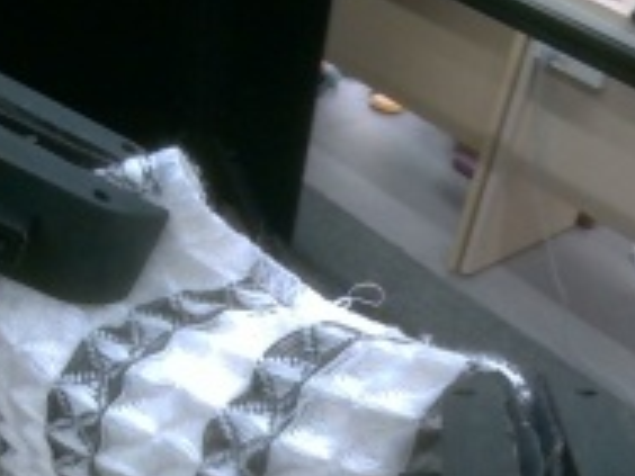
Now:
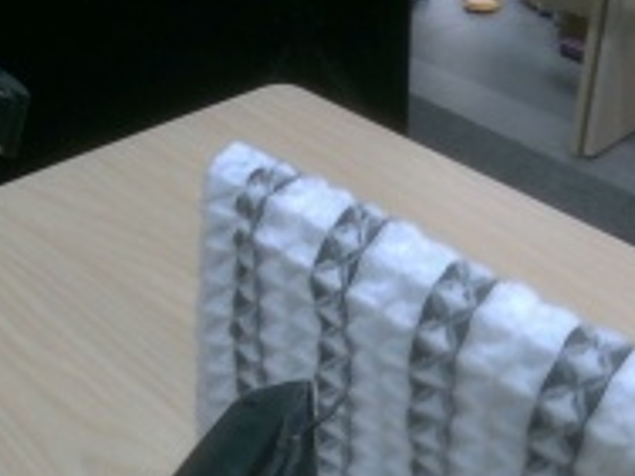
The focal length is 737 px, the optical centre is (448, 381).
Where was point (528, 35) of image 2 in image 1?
[426, 142]
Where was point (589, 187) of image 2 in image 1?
[461, 304]
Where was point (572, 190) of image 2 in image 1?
[445, 305]
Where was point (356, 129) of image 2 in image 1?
hidden
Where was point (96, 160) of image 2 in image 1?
out of view
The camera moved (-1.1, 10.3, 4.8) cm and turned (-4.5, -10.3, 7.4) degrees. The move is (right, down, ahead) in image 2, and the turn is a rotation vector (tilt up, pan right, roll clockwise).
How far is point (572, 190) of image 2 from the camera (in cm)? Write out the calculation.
Same point in image 1: (445, 305)
Lens distortion: small
With the camera's turn undone = (445, 305) rotated by (4.5, 10.3, -7.4) degrees = (565, 237)
Shift in y = 237 - 190 = 47 px
Pixels from centre = 237 - 381 = -144 px
Depth = (focal length × move down - pixels from centre × move ahead) / shift = (737 × 10.3 - (-144) × 4.8) / 47 = (7591.1 - (-691.2)) / 47 = 8282.3 / 47 = 176.2 cm
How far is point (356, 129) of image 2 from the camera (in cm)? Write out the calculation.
Same point in image 1: hidden, so can't triangulate
Estimated depth ≈ 62.0 cm
